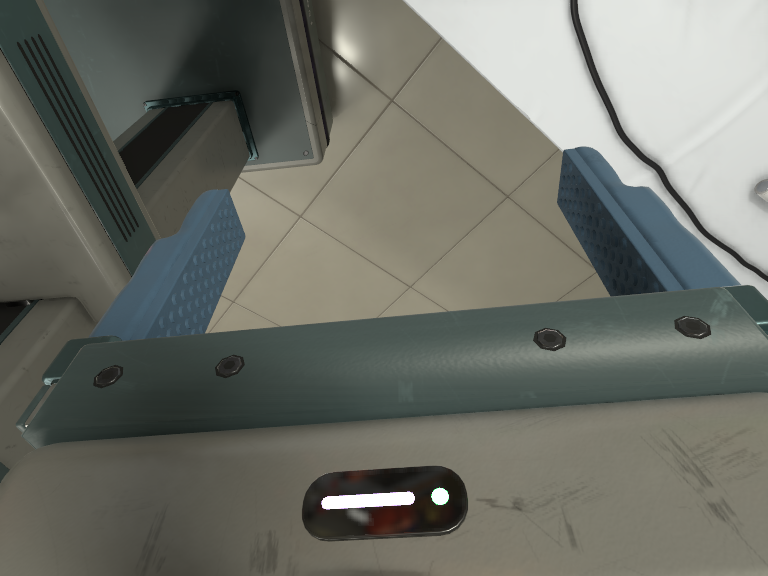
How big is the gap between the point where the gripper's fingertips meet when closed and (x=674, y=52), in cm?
30.5

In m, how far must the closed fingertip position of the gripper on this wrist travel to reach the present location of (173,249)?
0.07

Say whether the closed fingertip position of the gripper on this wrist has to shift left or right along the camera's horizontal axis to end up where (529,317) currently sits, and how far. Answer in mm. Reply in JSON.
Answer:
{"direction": "right", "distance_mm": 20}

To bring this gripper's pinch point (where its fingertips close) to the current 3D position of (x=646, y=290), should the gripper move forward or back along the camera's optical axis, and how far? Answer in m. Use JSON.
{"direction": "back", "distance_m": 0.058}

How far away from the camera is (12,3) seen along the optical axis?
30.8 cm

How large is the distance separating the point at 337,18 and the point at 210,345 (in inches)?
42.67

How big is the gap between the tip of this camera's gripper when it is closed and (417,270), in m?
1.26

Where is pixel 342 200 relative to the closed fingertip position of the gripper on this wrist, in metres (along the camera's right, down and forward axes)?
(-0.116, -0.205, 1.105)

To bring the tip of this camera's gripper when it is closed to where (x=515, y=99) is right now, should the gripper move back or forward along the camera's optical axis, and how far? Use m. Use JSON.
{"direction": "forward", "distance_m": 0.198}

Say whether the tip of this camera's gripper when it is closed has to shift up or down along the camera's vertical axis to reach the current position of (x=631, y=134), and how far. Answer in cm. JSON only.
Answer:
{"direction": "up", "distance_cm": 9.2}

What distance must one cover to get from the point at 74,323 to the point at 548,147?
1.09 meters

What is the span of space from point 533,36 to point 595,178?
251mm

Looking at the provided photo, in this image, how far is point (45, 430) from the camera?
7.0 centimetres

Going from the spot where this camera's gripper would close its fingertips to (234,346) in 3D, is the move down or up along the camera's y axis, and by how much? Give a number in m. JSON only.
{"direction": "down", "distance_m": 0.042}

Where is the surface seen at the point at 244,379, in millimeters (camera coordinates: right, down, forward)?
(-22, 14, 73)

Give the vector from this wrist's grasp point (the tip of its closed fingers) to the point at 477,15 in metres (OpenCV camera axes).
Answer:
(0.061, -0.157, 0.162)

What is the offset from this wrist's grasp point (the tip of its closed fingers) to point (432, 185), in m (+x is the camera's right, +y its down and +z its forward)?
(0.125, -0.240, 1.076)

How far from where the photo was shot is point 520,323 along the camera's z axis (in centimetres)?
7.4

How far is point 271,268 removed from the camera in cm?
141.2

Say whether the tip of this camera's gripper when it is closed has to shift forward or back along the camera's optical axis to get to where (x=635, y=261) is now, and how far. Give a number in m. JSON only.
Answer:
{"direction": "back", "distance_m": 0.055}
